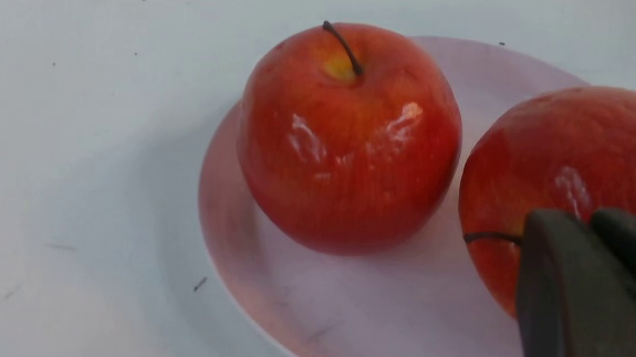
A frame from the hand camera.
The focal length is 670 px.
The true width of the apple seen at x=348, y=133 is 7.6 cm.
